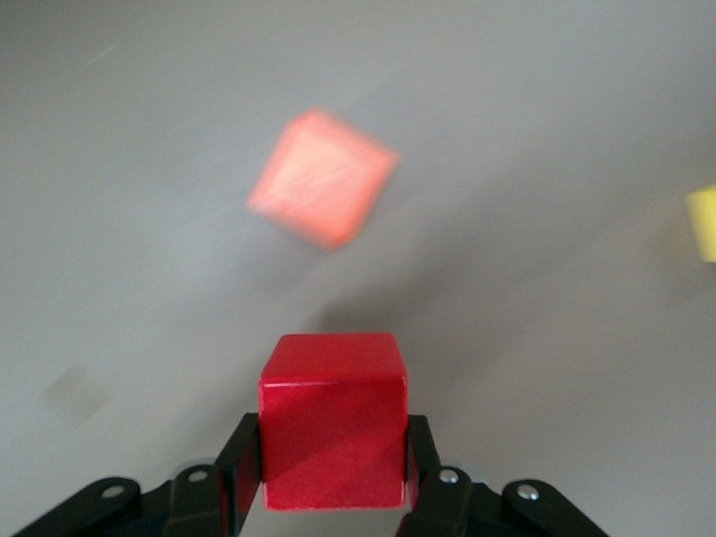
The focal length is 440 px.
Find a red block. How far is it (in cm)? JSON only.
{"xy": [331, 388], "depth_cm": 13.7}
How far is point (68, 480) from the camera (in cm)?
26.0
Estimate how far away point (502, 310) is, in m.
0.280
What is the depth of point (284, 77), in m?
0.250
